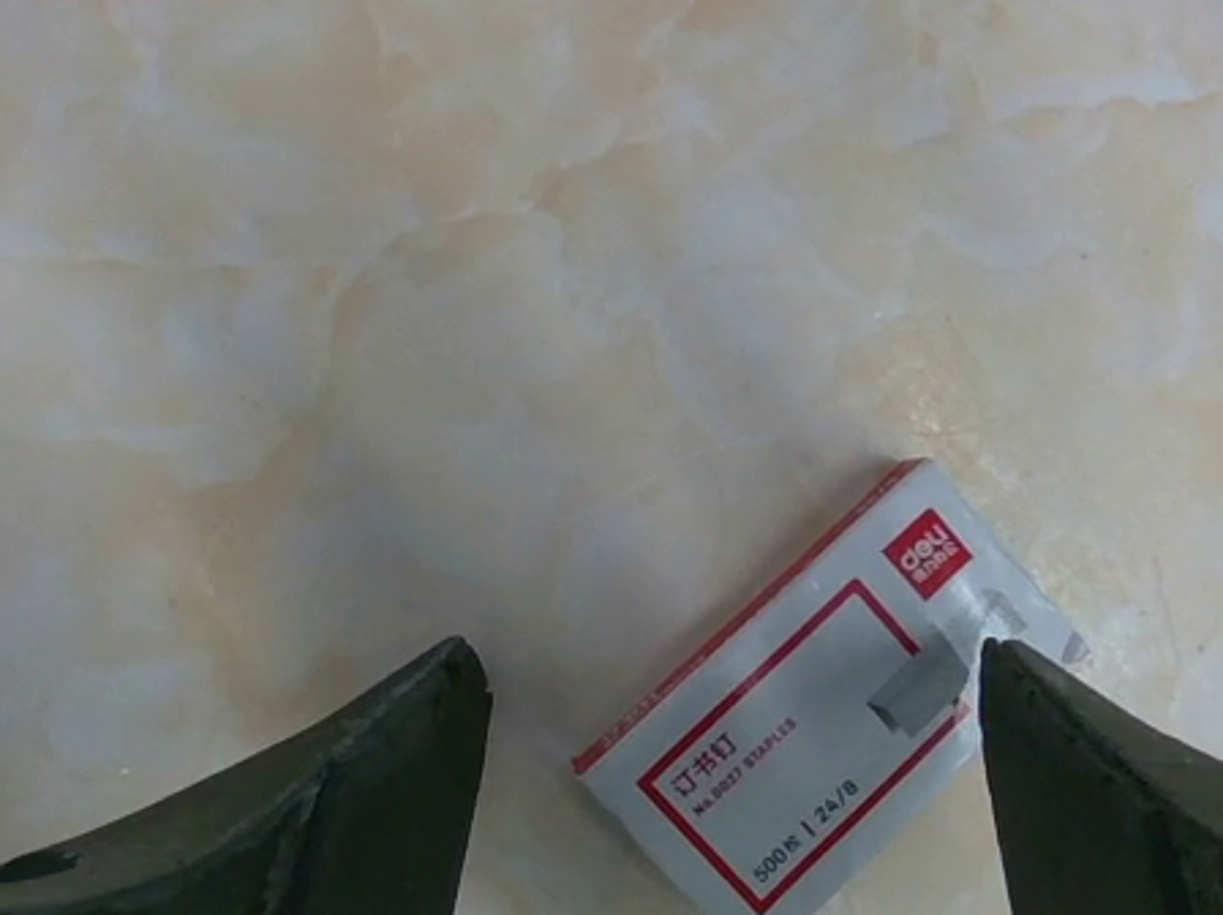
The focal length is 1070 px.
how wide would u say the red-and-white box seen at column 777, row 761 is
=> It measures about 39 mm.
